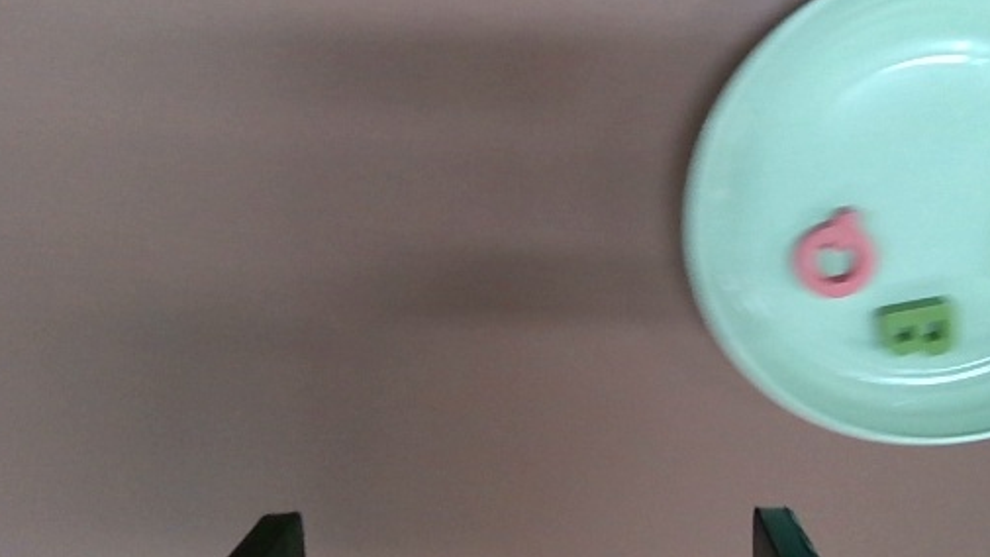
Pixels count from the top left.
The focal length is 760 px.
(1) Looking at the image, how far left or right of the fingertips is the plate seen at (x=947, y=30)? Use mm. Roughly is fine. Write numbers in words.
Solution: Right by one hundred fifty-one millimetres
